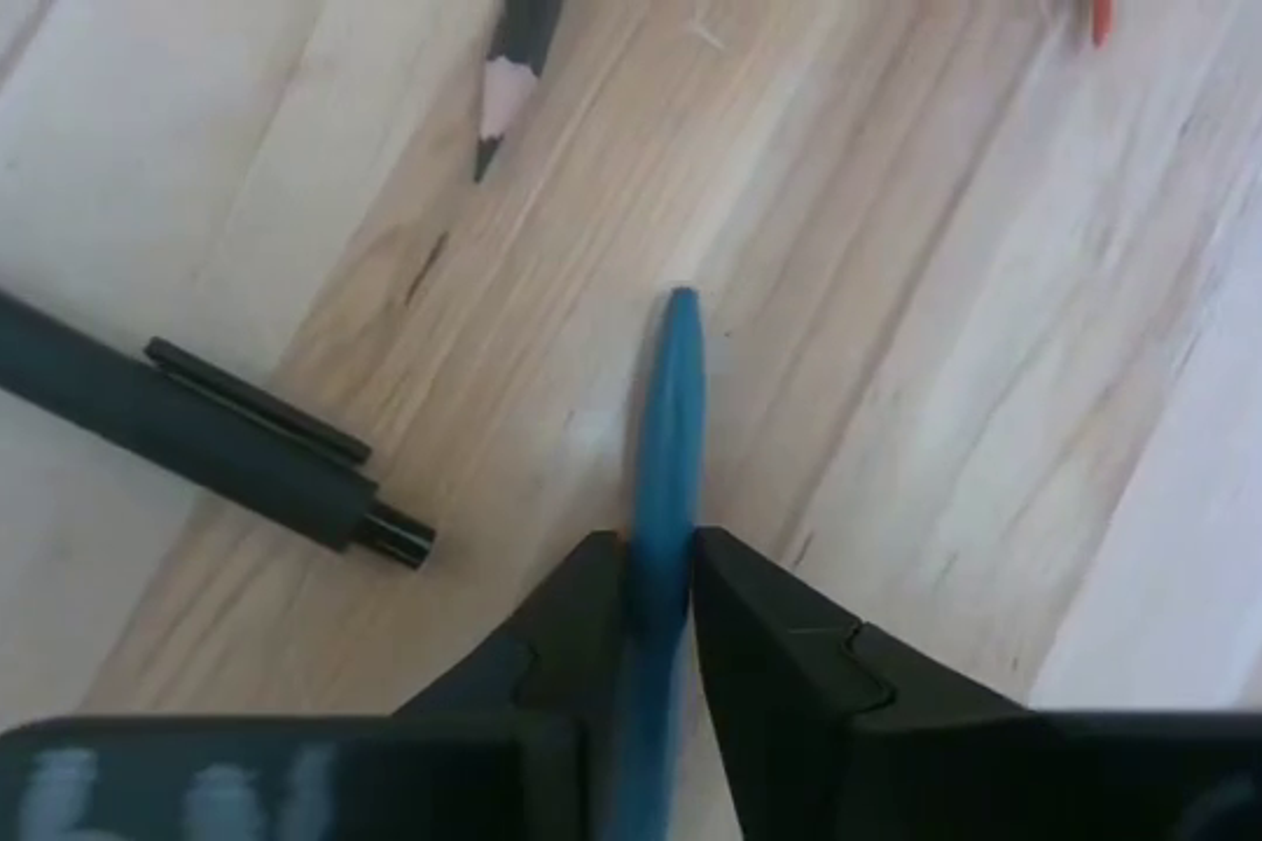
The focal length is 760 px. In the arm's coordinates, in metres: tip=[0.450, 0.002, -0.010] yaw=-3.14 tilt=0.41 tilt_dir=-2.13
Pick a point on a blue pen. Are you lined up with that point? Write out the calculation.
Blue pen: at (667, 445)
Where the gripper would land: (656, 550)
Error right in the picture ≈ 0.002 m
Error up in the picture ≈ 0.015 m
Picture right, in the arm's axes = (cos(yaw), sin(yaw)) = (cos(-3.14), sin(-3.14)) = (-1.000, -0.002)
Picture up, in the arm's axes = (-sin(yaw), cos(yaw)) = (0.002, -1.000)
Move = error right * picture right + error up * picture up = 0.002 * (-1.000, -0.002) + 0.015 * (0.002, -1.000) = (-0.002, -0.015) m
Goal = tip + move = (0.450, 0.002) + (-0.002, -0.015) = (0.448, -0.013) m
Distance to move = sqrt((-0.002)^2 + (-0.015)^2) = 0.015 m
Lined up (within 0.02 m)? 0.015 < 0.02, so yes
